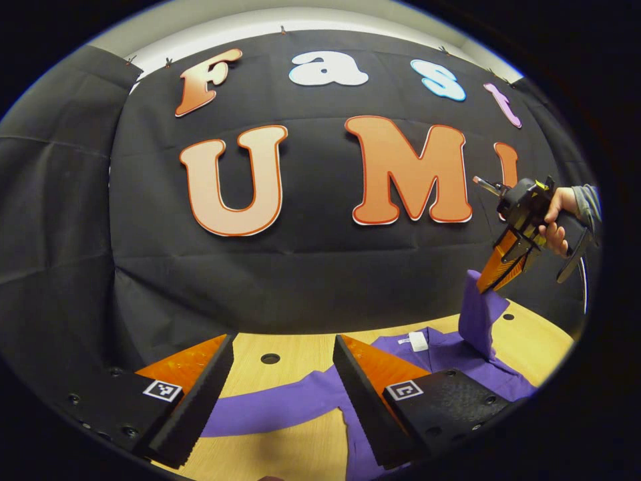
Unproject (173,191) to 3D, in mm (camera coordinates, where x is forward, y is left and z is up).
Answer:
(533, 446, 181)

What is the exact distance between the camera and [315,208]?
548mm

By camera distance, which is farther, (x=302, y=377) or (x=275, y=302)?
(x=275, y=302)

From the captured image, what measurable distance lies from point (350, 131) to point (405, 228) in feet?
1.070

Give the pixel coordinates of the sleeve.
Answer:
(479, 320)

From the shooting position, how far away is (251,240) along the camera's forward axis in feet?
1.883

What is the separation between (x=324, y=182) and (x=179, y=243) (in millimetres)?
487

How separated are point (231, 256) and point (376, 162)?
0.504m

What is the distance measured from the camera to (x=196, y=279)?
58.8 cm

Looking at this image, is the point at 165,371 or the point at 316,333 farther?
the point at 316,333

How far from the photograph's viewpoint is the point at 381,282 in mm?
622

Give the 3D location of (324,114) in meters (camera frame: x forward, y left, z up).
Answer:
(0.489, -0.028, 0.386)

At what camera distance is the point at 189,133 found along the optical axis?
1.635 ft

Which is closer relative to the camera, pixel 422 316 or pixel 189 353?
pixel 189 353

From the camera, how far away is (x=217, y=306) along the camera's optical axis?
631mm

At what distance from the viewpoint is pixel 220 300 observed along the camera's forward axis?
62.1cm

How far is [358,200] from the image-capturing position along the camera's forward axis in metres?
0.539

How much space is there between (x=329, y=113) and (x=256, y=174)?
28.1cm
